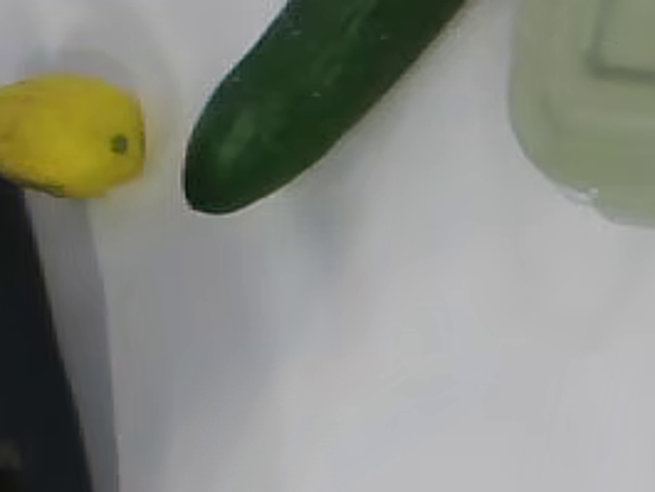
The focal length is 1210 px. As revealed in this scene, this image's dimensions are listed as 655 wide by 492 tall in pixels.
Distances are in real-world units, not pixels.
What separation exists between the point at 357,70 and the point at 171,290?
0.13 metres

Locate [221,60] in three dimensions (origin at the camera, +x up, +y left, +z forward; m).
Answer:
(0.065, 0.037, 0.429)

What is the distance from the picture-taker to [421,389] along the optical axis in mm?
350

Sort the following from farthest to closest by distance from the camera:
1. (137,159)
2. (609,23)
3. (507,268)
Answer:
(137,159), (507,268), (609,23)

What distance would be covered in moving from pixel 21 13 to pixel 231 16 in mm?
137

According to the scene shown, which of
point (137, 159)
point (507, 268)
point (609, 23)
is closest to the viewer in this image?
point (609, 23)

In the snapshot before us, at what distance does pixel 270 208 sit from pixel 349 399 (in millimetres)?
73

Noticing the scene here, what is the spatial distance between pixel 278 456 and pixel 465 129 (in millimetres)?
121

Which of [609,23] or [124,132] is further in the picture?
[124,132]

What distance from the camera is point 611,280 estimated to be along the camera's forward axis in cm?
31.1

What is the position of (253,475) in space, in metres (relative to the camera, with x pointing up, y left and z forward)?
(-0.075, 0.024, 0.394)

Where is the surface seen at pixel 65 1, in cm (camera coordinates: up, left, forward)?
(10.0, 10.7, 50.2)

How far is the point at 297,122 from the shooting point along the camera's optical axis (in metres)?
0.35

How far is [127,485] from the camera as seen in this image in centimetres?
43.7

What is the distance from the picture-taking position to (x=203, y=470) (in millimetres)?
410

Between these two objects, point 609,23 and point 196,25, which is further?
point 196,25

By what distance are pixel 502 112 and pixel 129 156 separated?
0.15 metres

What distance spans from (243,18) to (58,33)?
114mm

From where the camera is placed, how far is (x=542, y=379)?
1.057 ft

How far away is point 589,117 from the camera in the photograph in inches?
9.89

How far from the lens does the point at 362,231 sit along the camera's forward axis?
1.225ft

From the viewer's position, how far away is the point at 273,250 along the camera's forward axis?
40.0cm
